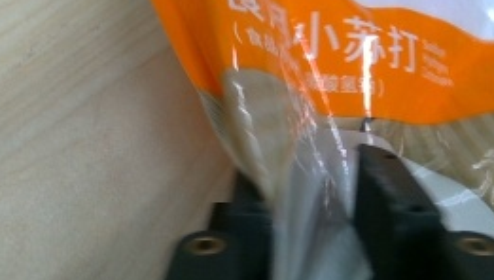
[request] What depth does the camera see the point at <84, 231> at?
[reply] That's 4.4 in.
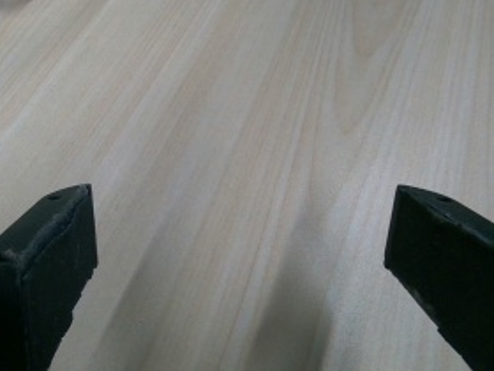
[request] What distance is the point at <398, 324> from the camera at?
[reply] The camera is 5.0 in from the point at <398, 324>.
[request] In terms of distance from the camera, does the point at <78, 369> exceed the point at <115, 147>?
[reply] No
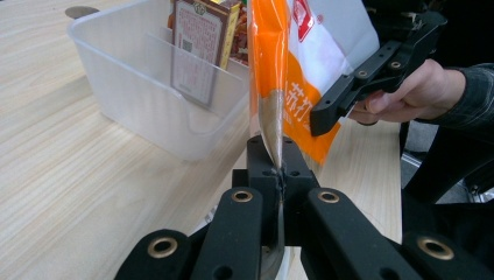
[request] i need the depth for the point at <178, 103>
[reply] Around 7.5 in.
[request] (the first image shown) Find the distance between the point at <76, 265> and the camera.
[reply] About 4.3 in.
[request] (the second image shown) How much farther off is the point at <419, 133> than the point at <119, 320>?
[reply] Looks like 1.9 in.
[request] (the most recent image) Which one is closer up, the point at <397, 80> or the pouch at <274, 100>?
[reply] The closer one is the pouch at <274, 100>.
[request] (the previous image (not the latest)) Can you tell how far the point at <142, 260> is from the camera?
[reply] It's roughly 4.9 in from the lens.
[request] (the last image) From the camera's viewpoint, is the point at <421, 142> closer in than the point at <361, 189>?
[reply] No
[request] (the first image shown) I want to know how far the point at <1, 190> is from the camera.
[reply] The point at <1, 190> sits about 4.4 in away.
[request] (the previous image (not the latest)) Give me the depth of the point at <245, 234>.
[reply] Close to 5.2 in.
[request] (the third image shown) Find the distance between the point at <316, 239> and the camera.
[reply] Roughly 2.8 in from the viewpoint.
